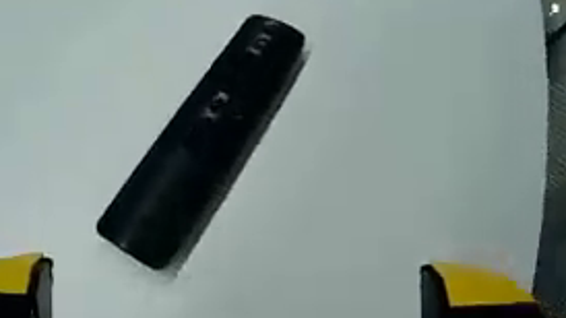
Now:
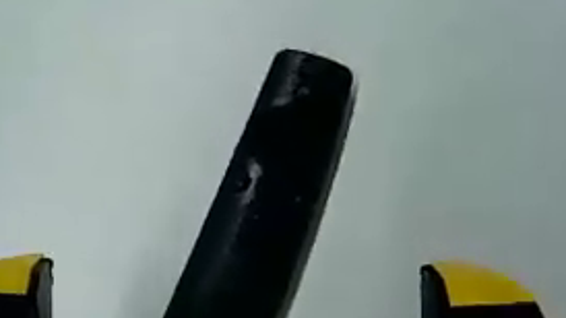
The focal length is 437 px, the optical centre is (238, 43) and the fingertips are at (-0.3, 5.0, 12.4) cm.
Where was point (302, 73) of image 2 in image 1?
[264, 32]
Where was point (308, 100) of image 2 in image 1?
[263, 50]
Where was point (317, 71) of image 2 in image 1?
[275, 32]
